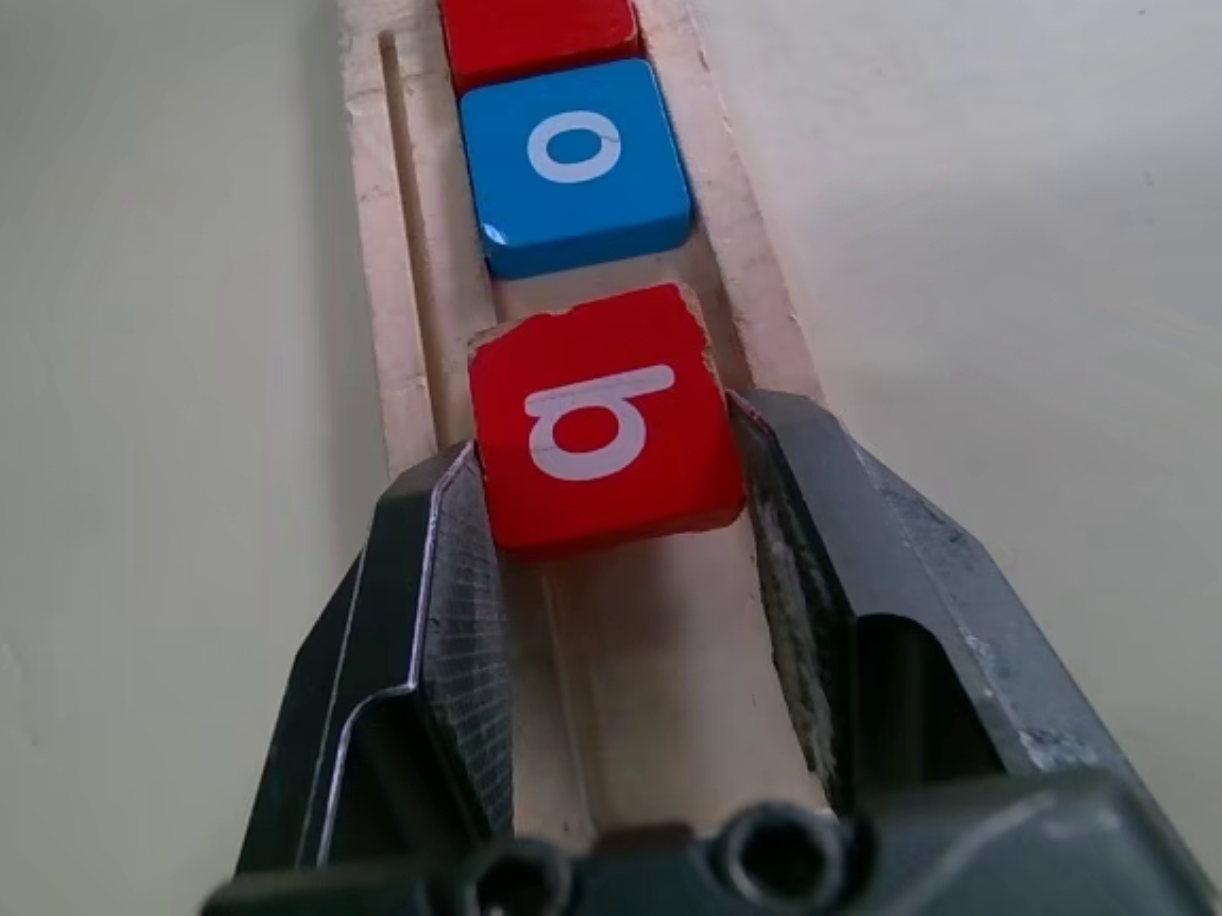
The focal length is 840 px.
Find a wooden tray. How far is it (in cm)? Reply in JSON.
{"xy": [653, 715], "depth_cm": 10.5}
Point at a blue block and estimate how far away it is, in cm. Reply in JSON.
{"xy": [572, 151], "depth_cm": 12.4}
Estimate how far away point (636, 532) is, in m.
0.094
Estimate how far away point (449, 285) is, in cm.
12.4
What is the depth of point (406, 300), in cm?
12.4
